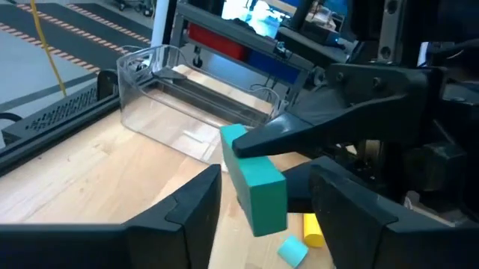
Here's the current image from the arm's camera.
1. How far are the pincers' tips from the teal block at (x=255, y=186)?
21 millimetres from the fingertips.
